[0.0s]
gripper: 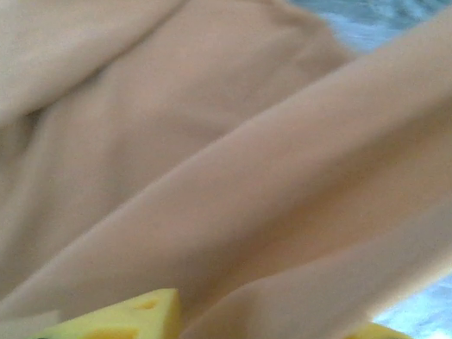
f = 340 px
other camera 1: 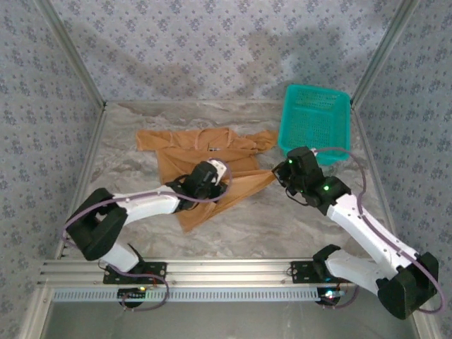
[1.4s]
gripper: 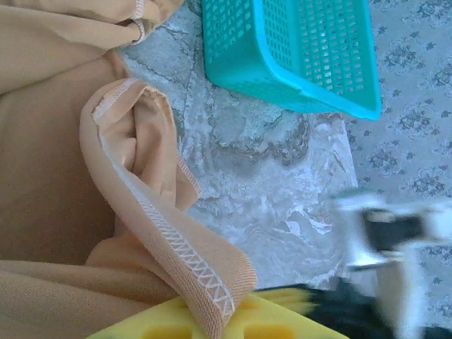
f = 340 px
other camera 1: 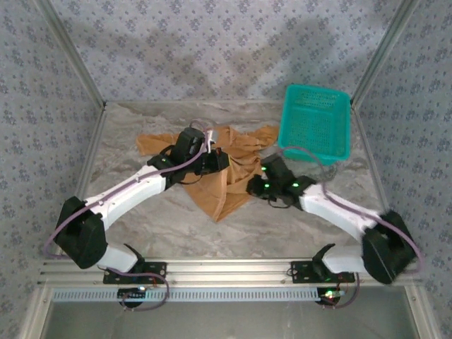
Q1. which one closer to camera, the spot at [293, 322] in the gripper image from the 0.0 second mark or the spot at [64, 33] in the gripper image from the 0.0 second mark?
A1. Looks like the spot at [293, 322] in the gripper image from the 0.0 second mark.

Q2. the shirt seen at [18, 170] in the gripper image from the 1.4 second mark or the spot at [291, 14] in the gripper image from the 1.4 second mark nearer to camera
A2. The nearer one is the shirt seen at [18, 170] in the gripper image from the 1.4 second mark.

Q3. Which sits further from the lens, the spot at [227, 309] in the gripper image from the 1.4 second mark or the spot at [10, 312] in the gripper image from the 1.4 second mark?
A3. The more distant is the spot at [10, 312] in the gripper image from the 1.4 second mark.

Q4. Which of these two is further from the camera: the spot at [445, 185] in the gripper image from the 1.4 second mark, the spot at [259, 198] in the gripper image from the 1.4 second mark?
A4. The spot at [445, 185] in the gripper image from the 1.4 second mark sits farther back.

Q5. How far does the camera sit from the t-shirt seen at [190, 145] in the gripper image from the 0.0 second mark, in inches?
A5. I'd estimate 7.0 inches.

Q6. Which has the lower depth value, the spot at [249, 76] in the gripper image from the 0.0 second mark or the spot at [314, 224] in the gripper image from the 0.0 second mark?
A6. The spot at [314, 224] in the gripper image from the 0.0 second mark is closer to the camera.

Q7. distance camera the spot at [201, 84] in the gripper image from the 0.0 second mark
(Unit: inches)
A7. It's about 7.5 inches away.

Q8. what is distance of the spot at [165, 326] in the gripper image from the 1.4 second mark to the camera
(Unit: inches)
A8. It's 2.7 inches away.

